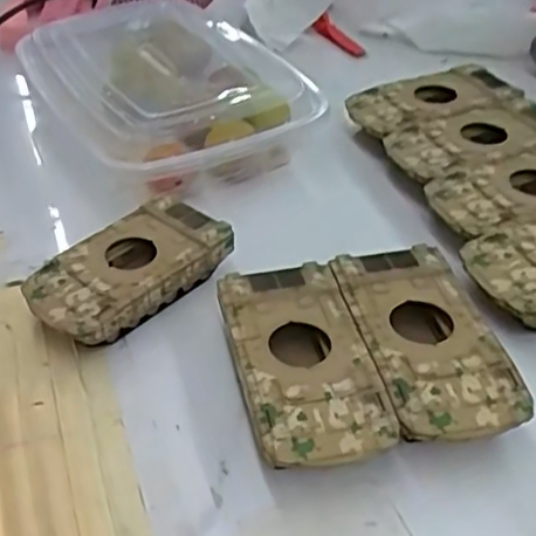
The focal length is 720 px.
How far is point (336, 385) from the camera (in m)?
0.277
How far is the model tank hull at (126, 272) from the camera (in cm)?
34.1
